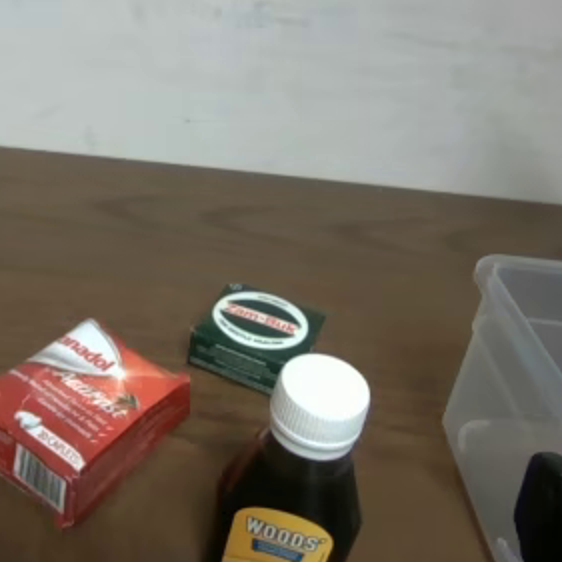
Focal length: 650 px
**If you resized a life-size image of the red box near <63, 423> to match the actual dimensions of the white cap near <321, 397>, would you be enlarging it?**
No.

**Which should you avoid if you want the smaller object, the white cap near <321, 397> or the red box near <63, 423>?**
The red box.

